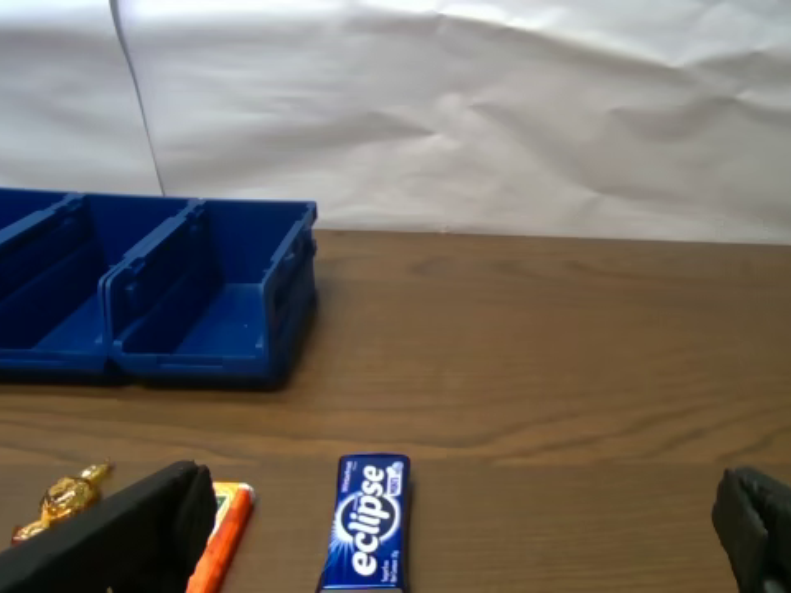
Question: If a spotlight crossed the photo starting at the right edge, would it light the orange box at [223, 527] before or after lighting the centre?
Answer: after

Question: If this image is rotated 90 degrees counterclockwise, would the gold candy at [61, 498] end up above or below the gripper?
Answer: below

